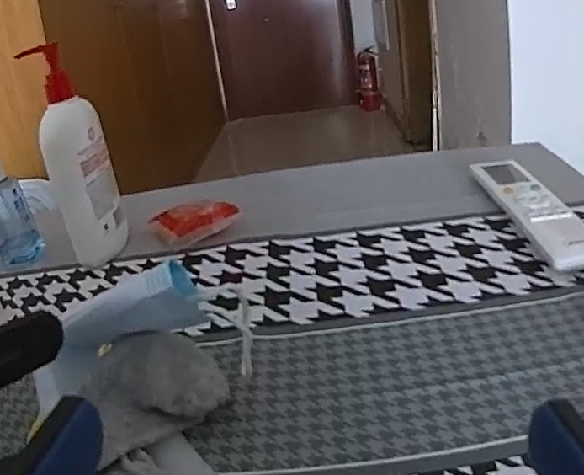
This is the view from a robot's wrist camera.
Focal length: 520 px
Of point [144, 256] and point [338, 322], nearest the camera position is point [338, 322].
Point [387, 32] is more remote from the camera than point [115, 62] by 1203 millimetres.
From the camera's viewpoint, the farther of point [403, 15] and point [94, 291] is point [403, 15].
